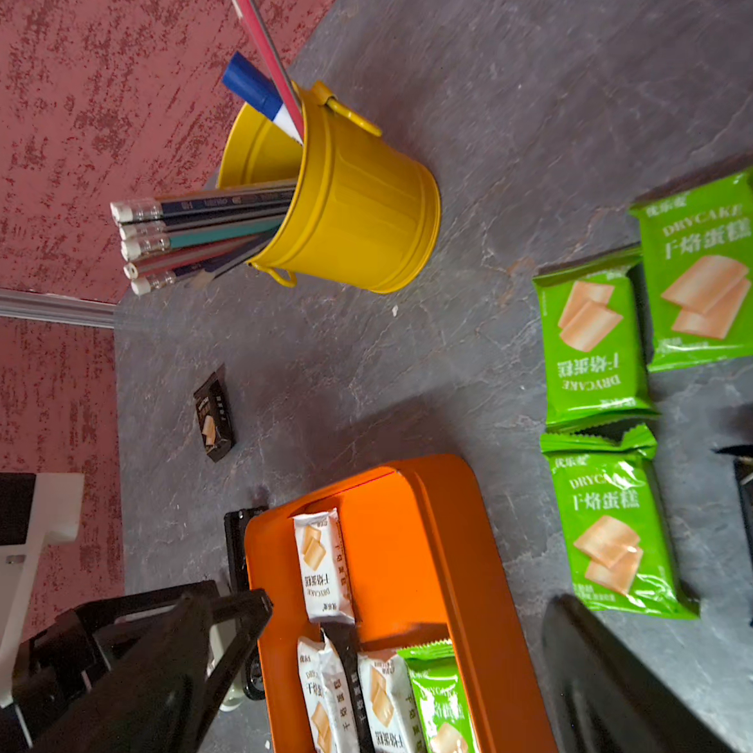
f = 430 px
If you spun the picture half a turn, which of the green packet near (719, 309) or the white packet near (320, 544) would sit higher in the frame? the white packet
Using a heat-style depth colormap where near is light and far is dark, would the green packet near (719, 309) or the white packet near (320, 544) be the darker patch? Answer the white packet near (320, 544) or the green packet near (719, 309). the white packet
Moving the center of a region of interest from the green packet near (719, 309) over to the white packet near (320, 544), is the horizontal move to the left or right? left
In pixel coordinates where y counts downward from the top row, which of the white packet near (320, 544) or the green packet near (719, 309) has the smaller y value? the green packet
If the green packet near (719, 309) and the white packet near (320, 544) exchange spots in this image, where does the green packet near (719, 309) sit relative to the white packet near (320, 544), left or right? left
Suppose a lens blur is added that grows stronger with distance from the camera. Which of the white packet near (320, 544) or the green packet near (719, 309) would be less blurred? the green packet
